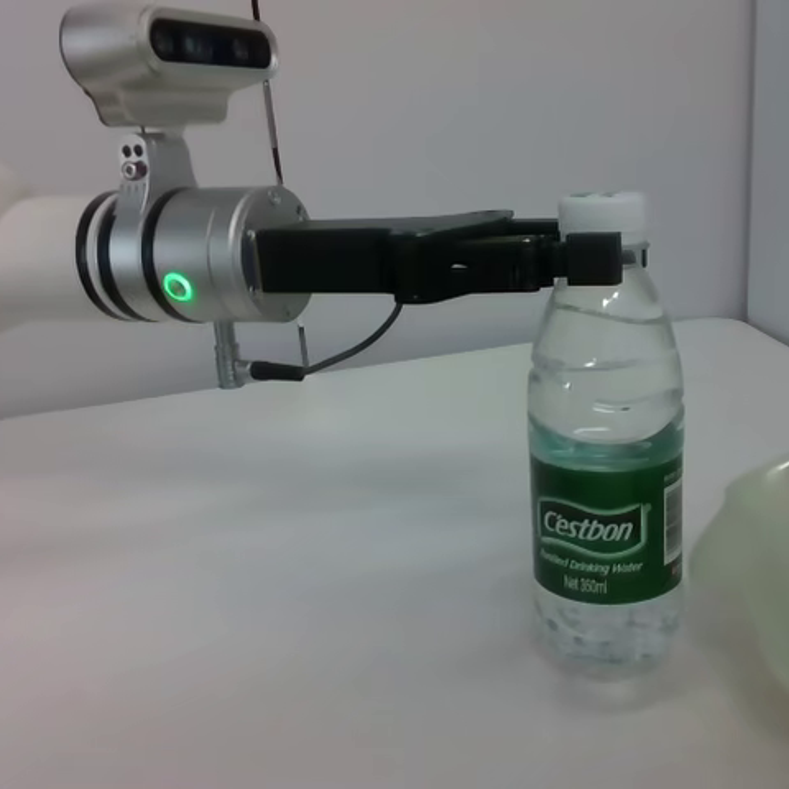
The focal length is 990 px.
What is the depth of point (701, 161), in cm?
79.3
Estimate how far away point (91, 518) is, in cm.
56.5
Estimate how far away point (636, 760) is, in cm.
36.8
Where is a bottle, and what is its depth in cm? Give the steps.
Pixel: (605, 387)
Opposite edges: (530, 435), (682, 435)
Size in the image = 682 - 530 = 152 px
True size: about 5.5 cm
Depth = focal length * true size / size in the image = 990 * 5.5 / 152 = 35.8 cm
